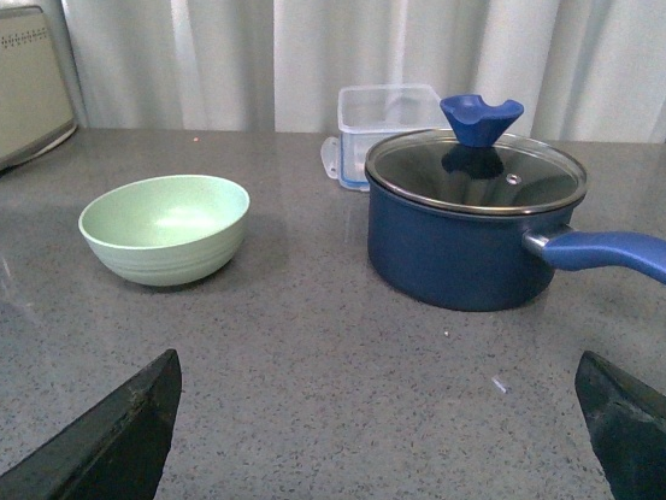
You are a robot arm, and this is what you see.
Estimate the camera's range to pixel [118, 225]. [centimeters]
Answer: 41.5 centimetres.
In this picture, how far from the camera is pixel [270, 45]? [centimeters]
Answer: 71.9 centimetres.
What is the depth value of pixel [608, 47]? [centimeters]
Answer: 66.4 centimetres.
